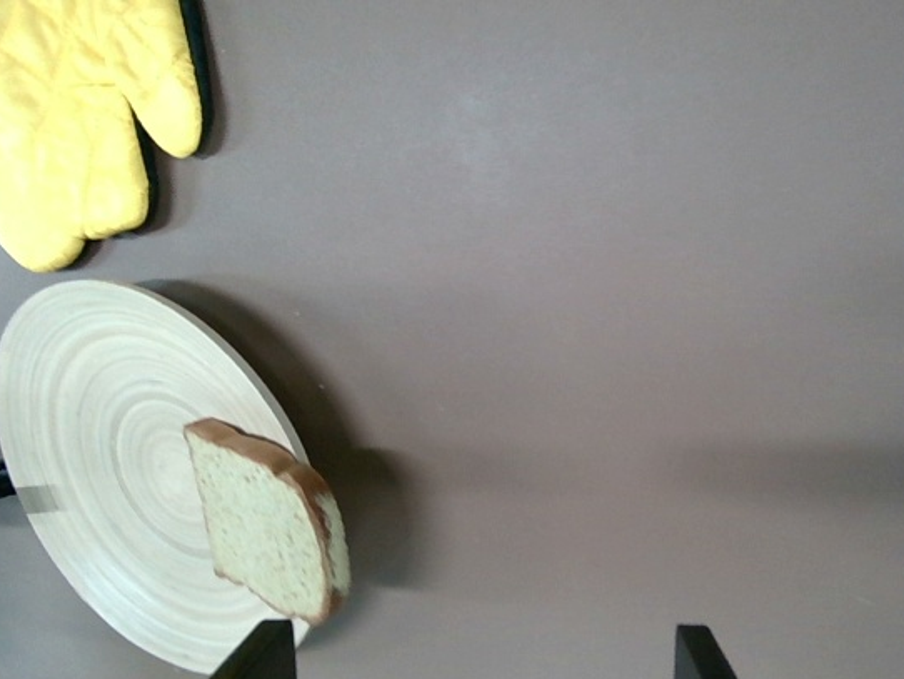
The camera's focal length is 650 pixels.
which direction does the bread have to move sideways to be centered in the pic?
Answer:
right
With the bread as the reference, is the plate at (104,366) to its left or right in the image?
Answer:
left
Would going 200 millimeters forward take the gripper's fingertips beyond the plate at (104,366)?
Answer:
no
